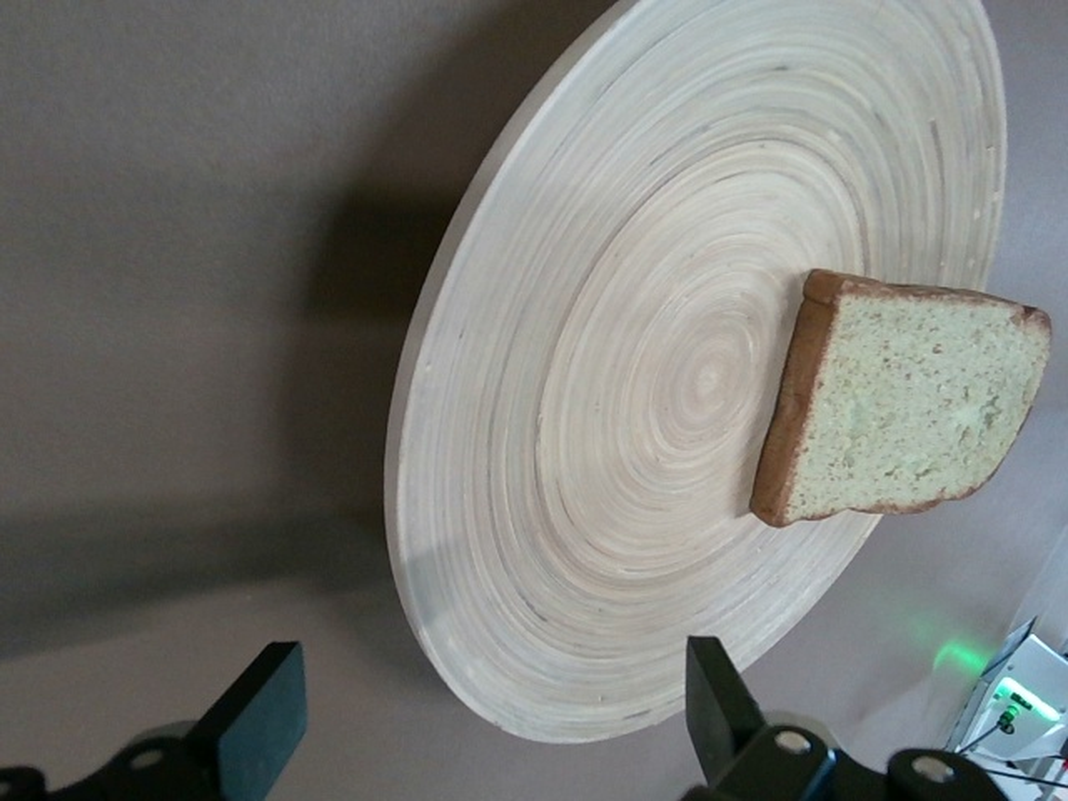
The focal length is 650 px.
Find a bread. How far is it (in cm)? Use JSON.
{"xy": [910, 382], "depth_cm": 28.8}
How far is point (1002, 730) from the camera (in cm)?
101.4
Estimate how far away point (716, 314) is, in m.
0.249
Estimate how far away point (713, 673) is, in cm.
13.0
